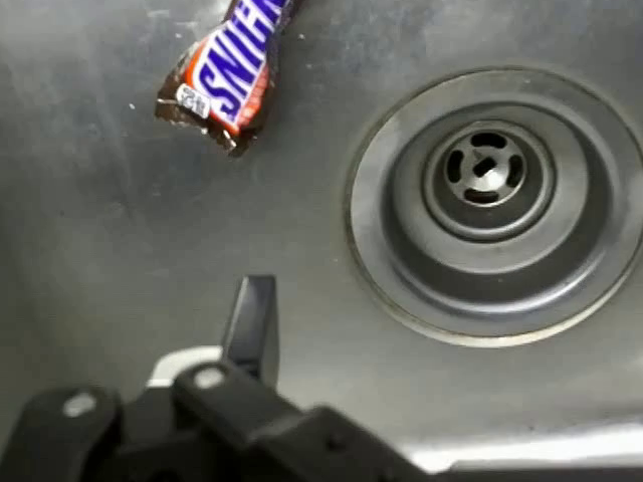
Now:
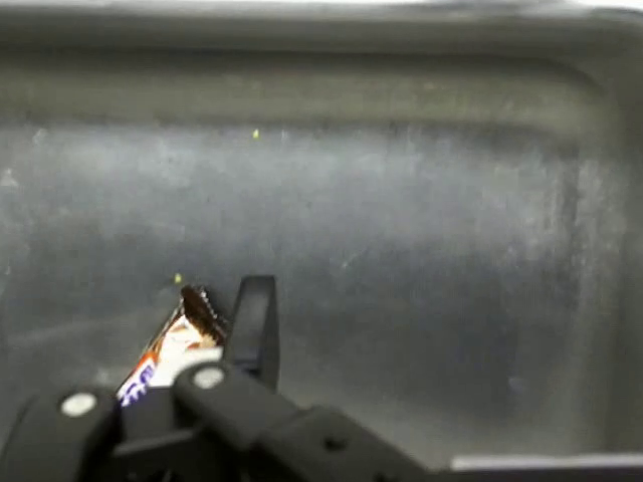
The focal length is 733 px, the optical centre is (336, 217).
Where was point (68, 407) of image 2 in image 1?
on the gripper
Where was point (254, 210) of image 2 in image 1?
out of view
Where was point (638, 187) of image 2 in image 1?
out of view
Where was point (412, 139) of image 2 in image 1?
out of view
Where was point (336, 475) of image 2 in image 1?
on the gripper
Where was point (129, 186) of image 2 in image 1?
out of view
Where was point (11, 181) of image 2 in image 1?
out of view
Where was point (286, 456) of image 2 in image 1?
on the gripper
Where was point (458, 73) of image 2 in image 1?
out of view
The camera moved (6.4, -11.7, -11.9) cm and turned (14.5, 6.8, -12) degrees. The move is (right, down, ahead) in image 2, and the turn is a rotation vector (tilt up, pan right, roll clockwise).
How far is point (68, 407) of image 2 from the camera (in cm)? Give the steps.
Same point in image 1: it moves with the camera, so can't triangulate
Estimated depth ≈ 10.7 cm
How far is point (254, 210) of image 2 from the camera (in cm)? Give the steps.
Same point in image 1: out of view, so can't triangulate
Estimated depth ≈ 35.8 cm
